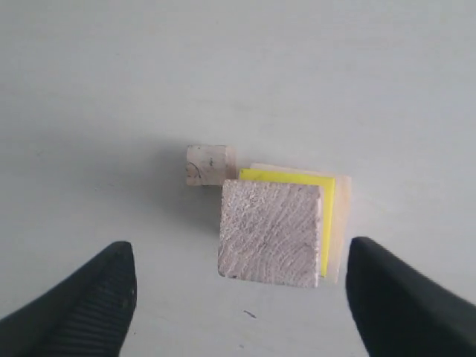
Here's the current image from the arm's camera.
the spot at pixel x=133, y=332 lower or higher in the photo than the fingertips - lower
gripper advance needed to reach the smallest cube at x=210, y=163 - 22.8cm
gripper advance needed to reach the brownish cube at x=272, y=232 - 5.4cm
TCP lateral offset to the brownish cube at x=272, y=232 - right: 1.7cm
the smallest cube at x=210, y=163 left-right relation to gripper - left
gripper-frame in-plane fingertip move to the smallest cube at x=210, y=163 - left: 2.4cm; down: 4.9cm
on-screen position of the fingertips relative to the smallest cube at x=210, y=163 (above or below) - below
